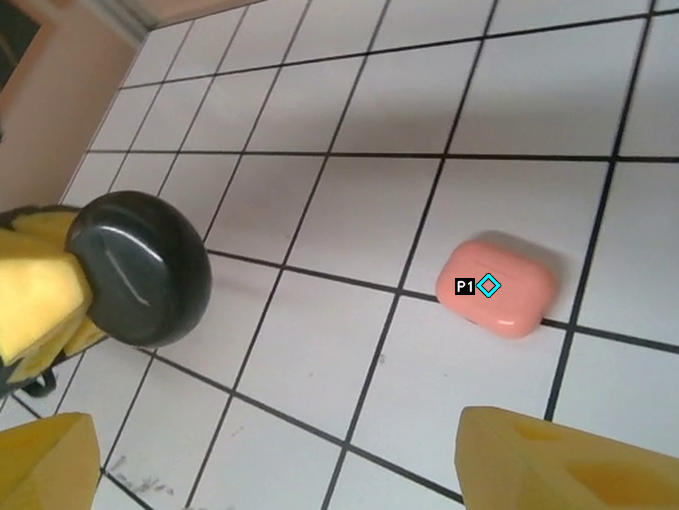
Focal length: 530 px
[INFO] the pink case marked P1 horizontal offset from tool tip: 11.8 cm right.
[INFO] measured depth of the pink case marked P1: 28.1 cm.
